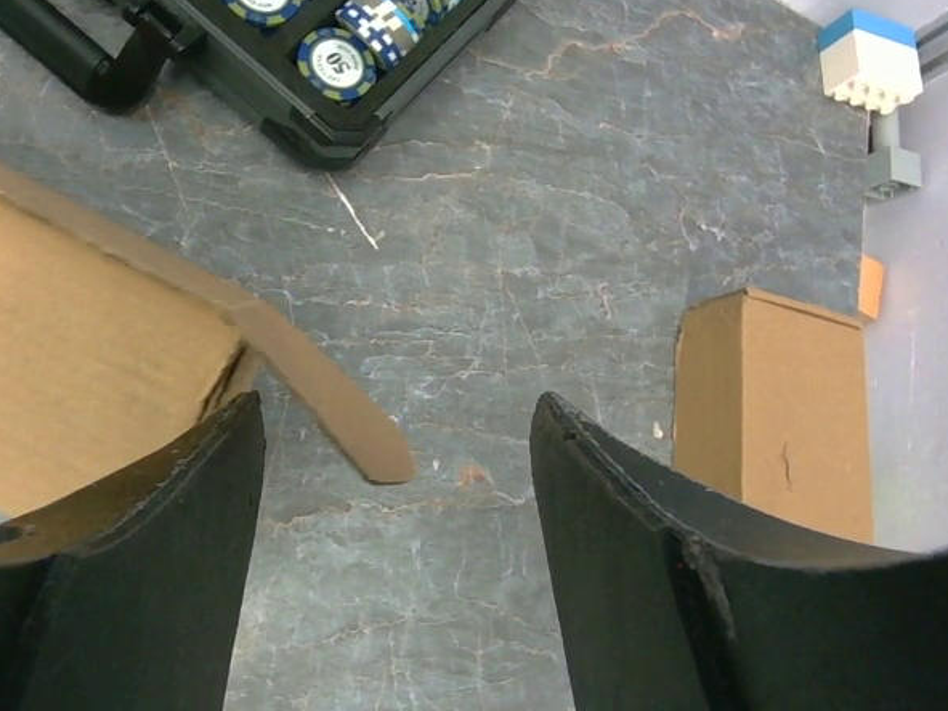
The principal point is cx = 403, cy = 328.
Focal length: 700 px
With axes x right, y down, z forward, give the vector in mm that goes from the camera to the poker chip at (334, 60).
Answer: (-35, -134, 347)
